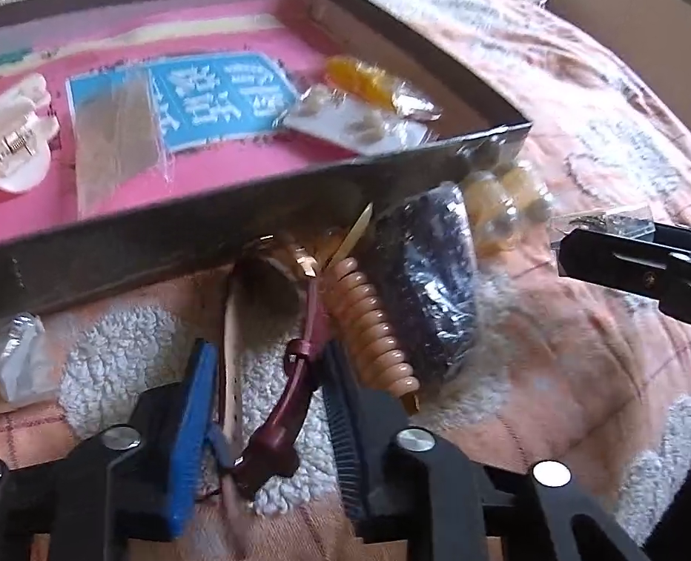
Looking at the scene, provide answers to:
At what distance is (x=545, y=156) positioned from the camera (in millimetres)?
261

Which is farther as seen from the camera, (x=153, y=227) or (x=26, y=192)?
(x=26, y=192)

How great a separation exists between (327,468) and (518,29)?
49.7 centimetres

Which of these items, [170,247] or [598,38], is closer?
[170,247]

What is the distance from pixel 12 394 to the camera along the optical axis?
9.7cm

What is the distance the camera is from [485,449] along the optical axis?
5.76 inches

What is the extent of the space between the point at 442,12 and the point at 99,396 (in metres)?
0.48

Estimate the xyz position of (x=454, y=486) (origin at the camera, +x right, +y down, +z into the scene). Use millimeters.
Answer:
(19, 34, 70)

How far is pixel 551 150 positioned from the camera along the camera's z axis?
0.27 metres

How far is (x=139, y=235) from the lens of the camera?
0.13 meters

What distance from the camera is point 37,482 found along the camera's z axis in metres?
0.06

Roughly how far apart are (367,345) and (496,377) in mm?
56

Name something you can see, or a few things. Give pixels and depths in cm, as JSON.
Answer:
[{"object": "tray", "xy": [133, 247], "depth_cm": 12.8}, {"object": "watch strap", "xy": [278, 425], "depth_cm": 10.7}]

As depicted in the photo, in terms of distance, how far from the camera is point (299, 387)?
0.11 meters

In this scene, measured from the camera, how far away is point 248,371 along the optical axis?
0.470 ft

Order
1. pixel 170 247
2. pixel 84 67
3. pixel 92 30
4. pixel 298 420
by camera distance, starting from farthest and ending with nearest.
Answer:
1. pixel 92 30
2. pixel 84 67
3. pixel 170 247
4. pixel 298 420

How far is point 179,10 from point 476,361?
0.959ft

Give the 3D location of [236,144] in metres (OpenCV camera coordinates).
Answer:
(-0.049, -0.062, 0.197)
